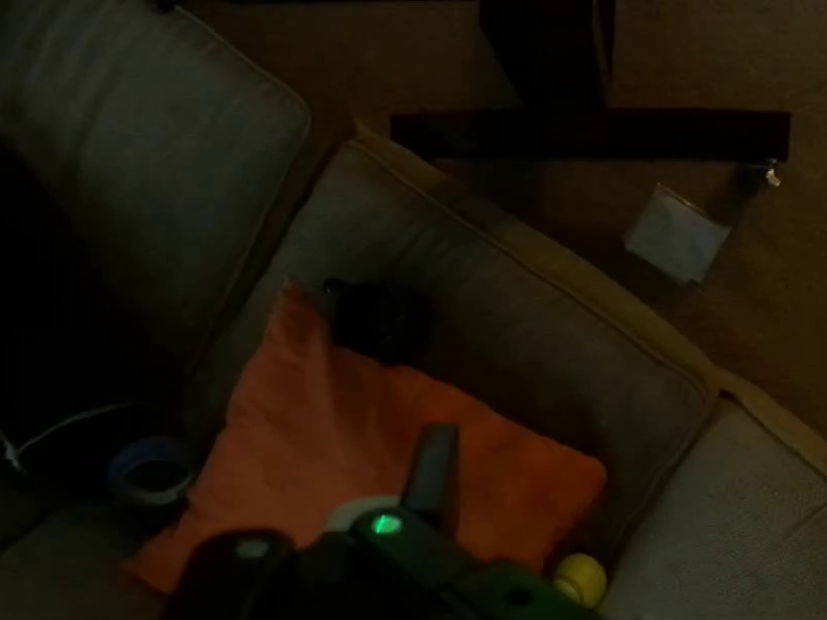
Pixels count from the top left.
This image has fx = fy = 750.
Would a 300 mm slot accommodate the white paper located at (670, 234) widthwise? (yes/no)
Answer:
Yes
